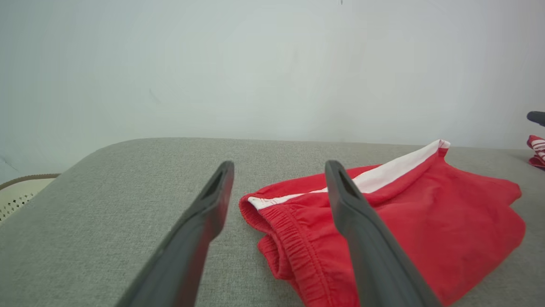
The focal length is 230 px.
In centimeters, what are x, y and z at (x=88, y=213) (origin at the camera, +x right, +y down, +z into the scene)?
(-18.4, 6.0, 22.7)

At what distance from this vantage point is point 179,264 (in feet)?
0.207

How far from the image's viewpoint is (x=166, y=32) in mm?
426

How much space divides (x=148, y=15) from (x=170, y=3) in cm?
4.9

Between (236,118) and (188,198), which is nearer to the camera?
(188,198)

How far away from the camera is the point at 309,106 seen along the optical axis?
505mm

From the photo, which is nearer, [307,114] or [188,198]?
[188,198]

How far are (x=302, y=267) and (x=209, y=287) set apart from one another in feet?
0.246

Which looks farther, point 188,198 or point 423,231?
point 188,198

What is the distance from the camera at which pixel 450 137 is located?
56.0 cm

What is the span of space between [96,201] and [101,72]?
342 millimetres

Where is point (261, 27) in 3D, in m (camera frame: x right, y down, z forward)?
(-0.021, -0.241, 0.429)

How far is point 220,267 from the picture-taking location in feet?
0.589

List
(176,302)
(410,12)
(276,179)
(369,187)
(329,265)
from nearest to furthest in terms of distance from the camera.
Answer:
(176,302) → (329,265) → (369,187) → (276,179) → (410,12)

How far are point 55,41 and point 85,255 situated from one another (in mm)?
470

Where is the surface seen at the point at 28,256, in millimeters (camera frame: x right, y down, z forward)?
(-205, 87, 185)

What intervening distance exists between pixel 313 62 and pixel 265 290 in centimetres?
41.8

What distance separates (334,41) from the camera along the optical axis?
0.445m

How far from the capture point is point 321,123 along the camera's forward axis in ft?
1.721

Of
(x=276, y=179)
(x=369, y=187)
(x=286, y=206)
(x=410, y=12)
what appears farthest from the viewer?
(x=410, y=12)

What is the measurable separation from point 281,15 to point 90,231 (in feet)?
1.424

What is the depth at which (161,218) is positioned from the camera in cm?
22.0

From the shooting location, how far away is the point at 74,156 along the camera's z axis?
537mm
